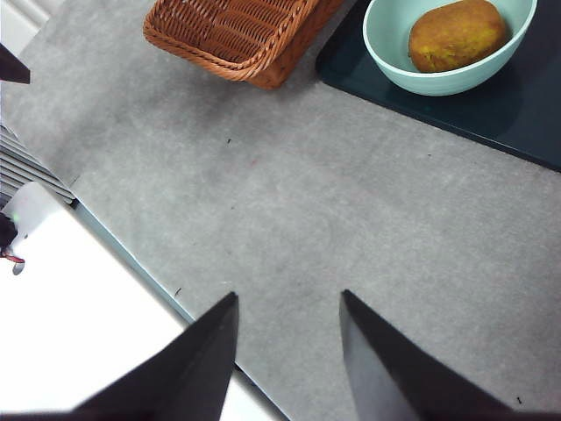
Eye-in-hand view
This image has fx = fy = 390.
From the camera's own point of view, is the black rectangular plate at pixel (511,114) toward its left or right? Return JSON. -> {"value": "right"}
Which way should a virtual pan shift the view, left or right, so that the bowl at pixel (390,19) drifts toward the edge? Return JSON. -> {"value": "left"}
